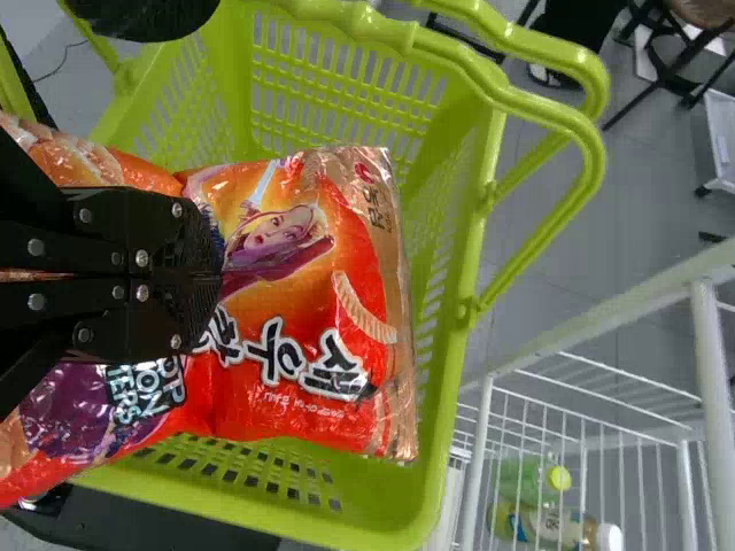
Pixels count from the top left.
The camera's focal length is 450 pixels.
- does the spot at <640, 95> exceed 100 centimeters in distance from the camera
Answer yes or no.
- Yes
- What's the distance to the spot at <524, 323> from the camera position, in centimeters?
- Roughly 138.1 centimeters
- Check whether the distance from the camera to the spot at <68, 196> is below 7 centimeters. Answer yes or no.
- No
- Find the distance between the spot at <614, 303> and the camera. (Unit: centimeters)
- Roughly 32.5 centimeters
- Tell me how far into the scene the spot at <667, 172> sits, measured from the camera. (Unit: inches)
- Roughly 69.5 inches
